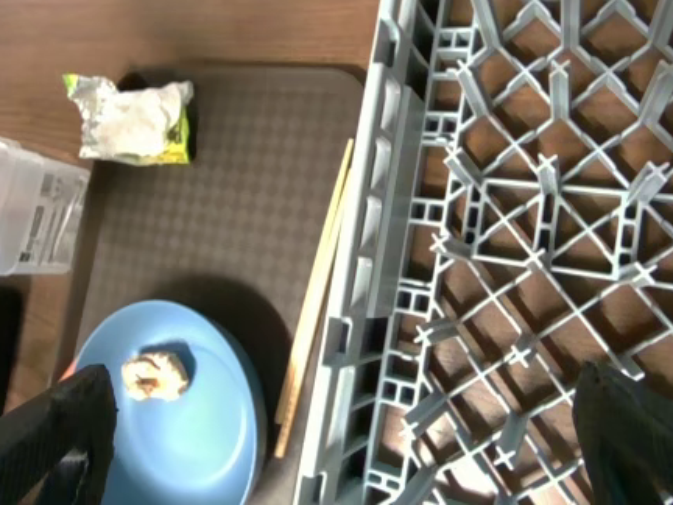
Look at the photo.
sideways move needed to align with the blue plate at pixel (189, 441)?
14.3 centimetres left
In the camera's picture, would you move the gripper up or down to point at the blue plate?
Down
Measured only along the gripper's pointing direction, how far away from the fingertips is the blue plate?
~25.2 centimetres
